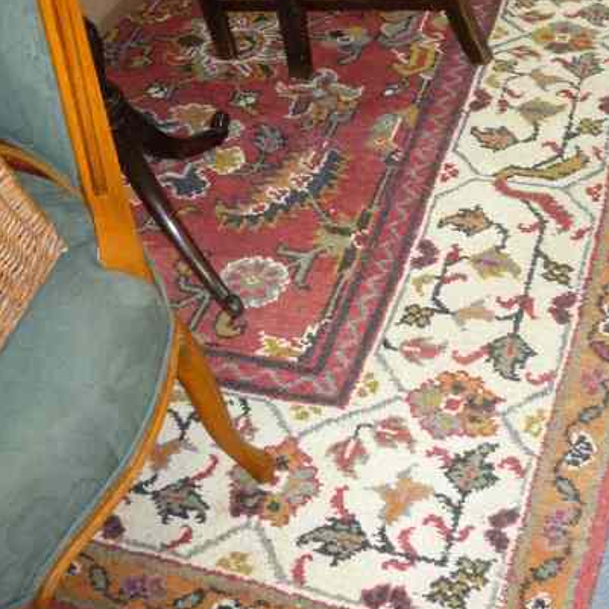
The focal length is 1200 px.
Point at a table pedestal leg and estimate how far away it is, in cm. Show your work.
Pixel: (143, 175)
Opposite edges: (88, 23), (231, 315)
Span in pixels = sqrt((231 - 88)^2 + (315 - 23)^2) = 325 px
Real span: about 50.0 cm
Distance = focal length * real span / span in pixels = 1200 * 50.0 / 325 = 184.6 cm
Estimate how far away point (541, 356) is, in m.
1.770
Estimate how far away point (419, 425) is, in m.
1.716
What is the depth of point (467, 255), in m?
1.903
